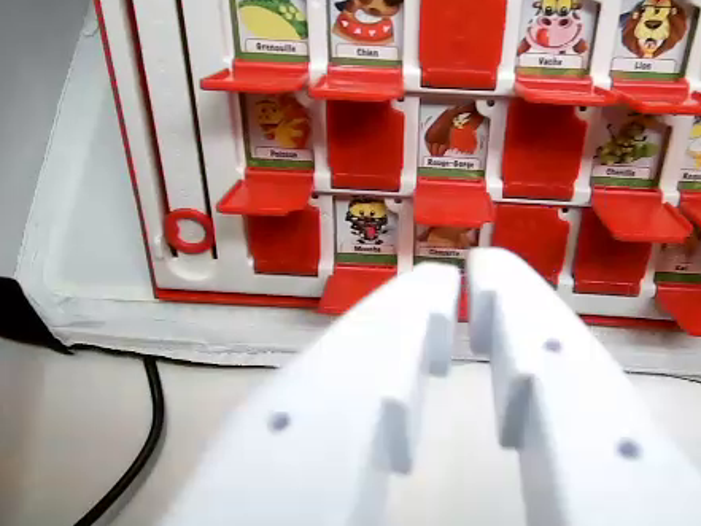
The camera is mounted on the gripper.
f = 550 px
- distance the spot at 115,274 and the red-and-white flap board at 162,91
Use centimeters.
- 9.4 centimeters
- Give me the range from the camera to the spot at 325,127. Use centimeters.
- 19.7 centimeters
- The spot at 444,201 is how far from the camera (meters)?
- 0.189 meters
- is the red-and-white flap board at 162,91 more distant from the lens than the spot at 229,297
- no
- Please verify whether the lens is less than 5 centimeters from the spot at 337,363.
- no
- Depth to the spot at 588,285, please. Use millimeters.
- 212 millimeters
